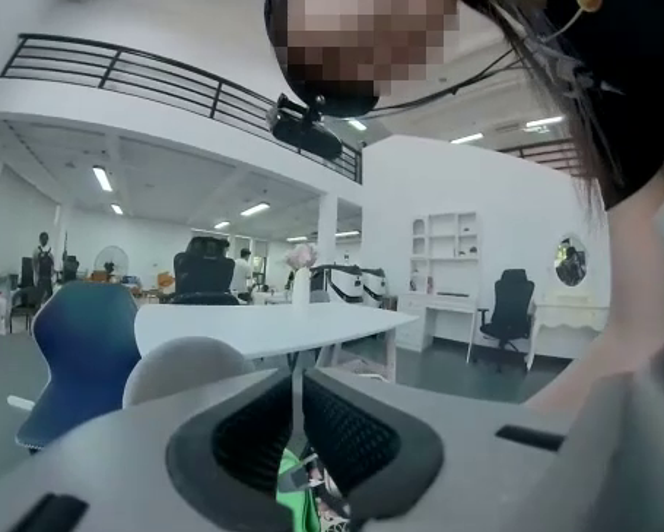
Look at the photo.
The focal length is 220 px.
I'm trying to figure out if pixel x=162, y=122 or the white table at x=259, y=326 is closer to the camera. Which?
The white table at x=259, y=326
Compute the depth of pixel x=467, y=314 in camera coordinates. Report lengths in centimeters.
About 292 centimeters
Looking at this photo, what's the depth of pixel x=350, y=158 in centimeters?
About 450 centimeters
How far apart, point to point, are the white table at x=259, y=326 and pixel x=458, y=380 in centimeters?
About 217 centimeters
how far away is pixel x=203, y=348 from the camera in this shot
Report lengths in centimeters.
About 31 centimeters
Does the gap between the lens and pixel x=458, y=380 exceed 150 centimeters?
Yes
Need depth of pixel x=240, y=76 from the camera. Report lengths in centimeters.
About 258 centimeters
